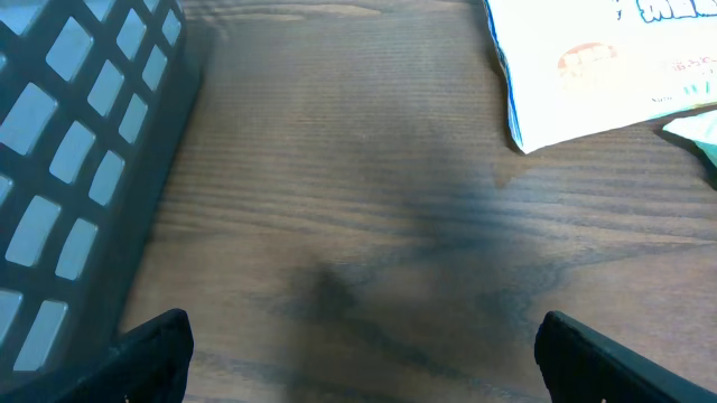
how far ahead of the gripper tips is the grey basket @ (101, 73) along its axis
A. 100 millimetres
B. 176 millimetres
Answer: A. 100 millimetres
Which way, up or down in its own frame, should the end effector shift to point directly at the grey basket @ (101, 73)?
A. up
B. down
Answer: A. up
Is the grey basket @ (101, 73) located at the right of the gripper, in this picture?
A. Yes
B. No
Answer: B. No
